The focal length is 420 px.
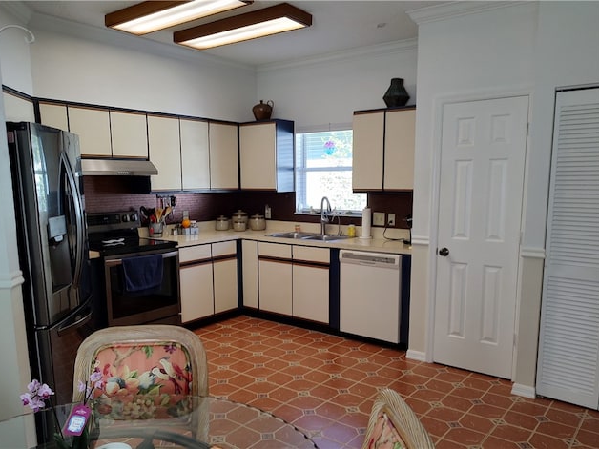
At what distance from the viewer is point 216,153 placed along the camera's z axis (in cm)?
474

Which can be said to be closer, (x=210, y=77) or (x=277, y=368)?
(x=277, y=368)

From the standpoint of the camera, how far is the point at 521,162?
3.04 meters

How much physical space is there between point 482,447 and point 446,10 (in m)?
2.96

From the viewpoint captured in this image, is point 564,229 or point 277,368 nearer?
point 564,229

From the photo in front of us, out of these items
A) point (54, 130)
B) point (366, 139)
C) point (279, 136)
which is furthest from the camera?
point (279, 136)

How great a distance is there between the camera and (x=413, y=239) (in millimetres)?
3502

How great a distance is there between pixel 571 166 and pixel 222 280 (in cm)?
326

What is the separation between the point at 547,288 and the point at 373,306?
1415 millimetres

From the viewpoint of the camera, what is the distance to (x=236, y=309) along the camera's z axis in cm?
469

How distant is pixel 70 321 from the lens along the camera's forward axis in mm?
2682

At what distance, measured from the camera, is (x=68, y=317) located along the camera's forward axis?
8.72 feet

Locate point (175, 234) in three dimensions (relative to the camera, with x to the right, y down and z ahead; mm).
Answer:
(-1350, 114, 4567)

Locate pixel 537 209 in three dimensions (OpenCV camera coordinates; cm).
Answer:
(160, -10, 284)

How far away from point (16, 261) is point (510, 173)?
318 cm

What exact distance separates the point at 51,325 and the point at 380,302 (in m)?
2.52

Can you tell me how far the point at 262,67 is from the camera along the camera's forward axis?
5093mm

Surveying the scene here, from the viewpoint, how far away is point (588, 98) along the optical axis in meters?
2.64

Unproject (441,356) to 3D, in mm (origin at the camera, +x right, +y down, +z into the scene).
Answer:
(1168, 1086, 3479)

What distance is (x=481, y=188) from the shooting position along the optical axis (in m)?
3.20

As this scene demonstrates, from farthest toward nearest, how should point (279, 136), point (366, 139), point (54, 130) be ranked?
point (279, 136) > point (366, 139) > point (54, 130)

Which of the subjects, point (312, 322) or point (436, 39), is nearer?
point (436, 39)

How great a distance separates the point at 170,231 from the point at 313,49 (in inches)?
96.3
